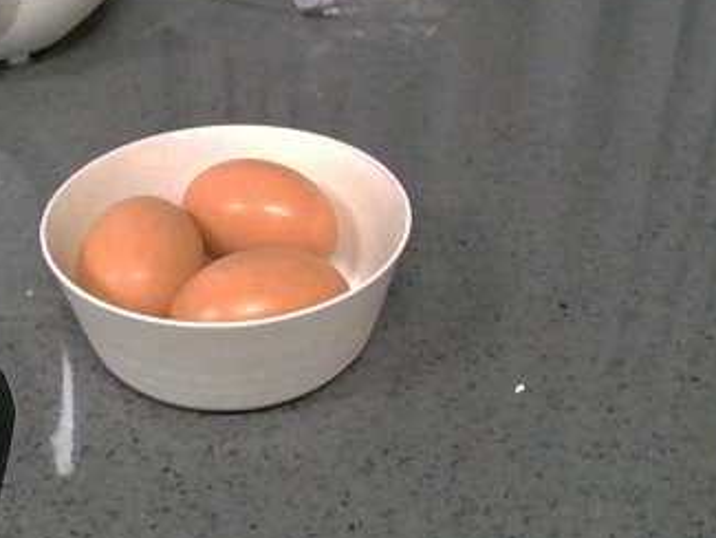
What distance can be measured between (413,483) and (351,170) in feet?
0.371

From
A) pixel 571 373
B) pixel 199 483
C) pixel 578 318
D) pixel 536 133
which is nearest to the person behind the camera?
pixel 199 483

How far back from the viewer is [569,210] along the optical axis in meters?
0.378

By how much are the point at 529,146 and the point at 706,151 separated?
8.3cm

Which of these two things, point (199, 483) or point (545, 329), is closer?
point (199, 483)

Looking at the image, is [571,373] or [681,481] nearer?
[681,481]

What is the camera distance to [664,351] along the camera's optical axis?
1.001 ft

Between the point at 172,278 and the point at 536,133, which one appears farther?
the point at 536,133

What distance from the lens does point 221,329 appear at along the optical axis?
235mm

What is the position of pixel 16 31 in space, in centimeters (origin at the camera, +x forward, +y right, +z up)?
(45.6, -18.6, 12.9)

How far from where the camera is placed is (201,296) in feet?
0.834

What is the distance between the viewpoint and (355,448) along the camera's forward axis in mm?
263

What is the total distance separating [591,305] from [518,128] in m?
0.143

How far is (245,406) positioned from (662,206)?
0.212m

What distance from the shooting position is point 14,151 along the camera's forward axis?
0.408 meters

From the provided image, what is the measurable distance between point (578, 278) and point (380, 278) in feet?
0.364

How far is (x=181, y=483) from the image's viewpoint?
0.250 meters

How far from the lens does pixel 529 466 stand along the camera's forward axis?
0.261m

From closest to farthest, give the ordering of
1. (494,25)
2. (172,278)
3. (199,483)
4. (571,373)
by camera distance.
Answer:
(199,483)
(172,278)
(571,373)
(494,25)

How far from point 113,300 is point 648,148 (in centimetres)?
27.5

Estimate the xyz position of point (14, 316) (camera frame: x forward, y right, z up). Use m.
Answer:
(0.306, -0.122, -0.017)

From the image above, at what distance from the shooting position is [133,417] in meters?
0.270

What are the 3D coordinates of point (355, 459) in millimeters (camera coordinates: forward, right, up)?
(260, -1, -55)
